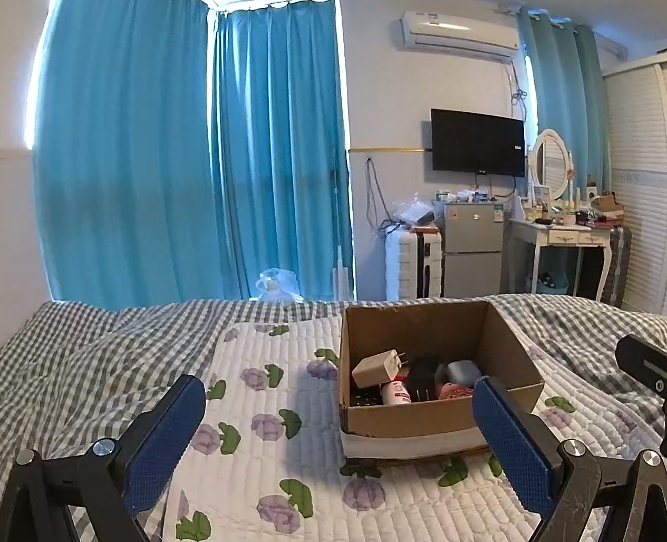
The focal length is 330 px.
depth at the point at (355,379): 0.4 m
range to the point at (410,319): 0.4 m
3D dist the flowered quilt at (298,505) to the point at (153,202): 1.5 m
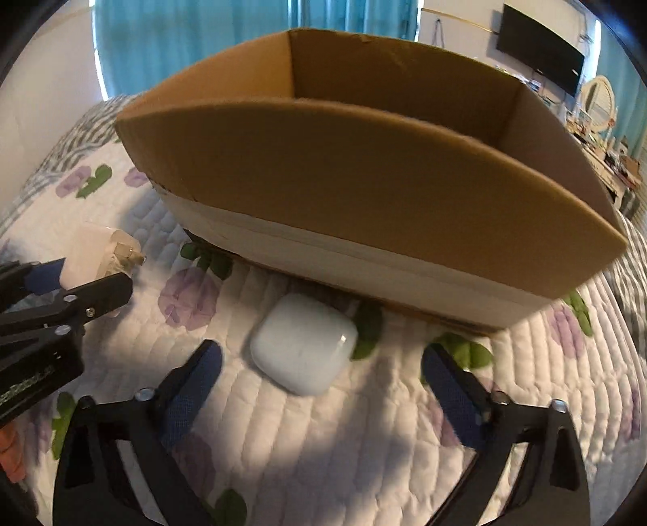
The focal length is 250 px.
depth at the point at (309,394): 0.1 m
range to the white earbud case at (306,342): 0.1 m
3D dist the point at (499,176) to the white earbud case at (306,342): 0.1 m
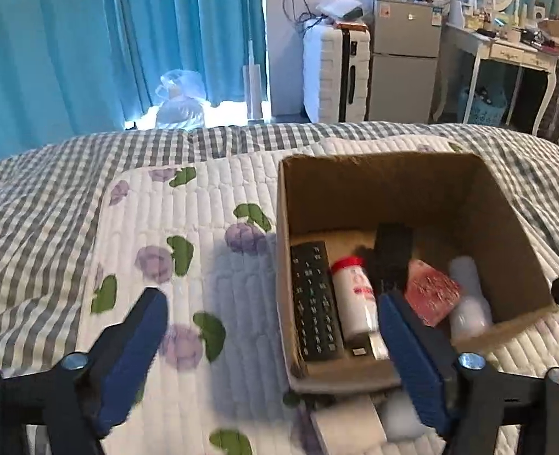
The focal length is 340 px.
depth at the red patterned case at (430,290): 0.3 m
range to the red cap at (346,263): 0.3 m
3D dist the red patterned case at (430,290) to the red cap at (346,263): 0.1 m
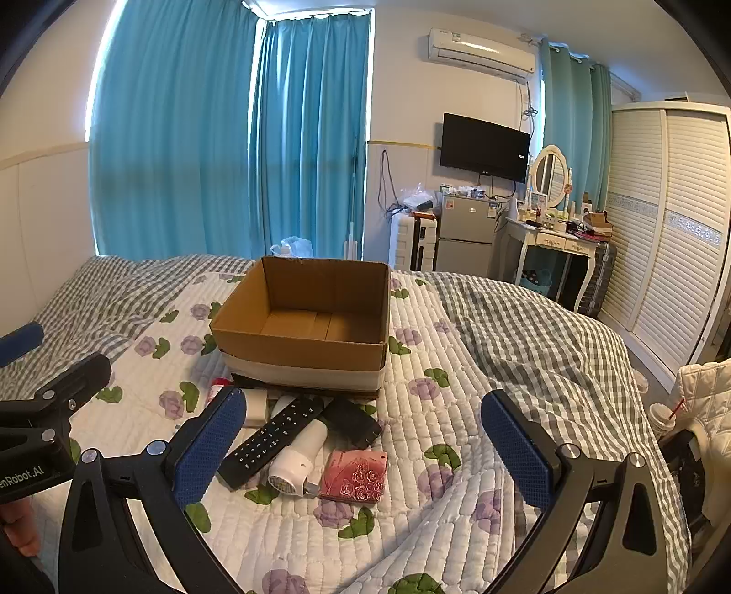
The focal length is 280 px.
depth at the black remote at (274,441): 0.3 m
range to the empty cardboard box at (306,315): 0.5 m
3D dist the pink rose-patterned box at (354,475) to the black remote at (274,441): 0.1 m
